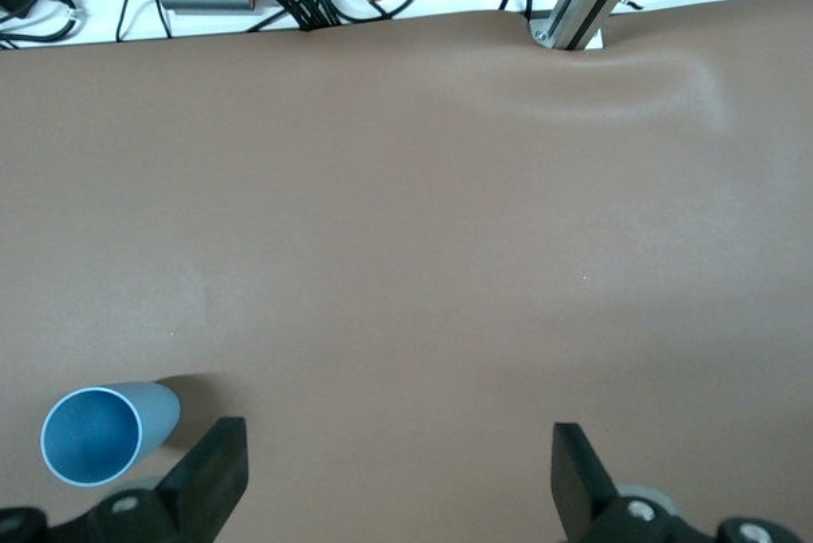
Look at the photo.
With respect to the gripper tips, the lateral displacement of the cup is 29.9 centimeters to the left.
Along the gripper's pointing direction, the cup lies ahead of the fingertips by 30.3 centimeters.
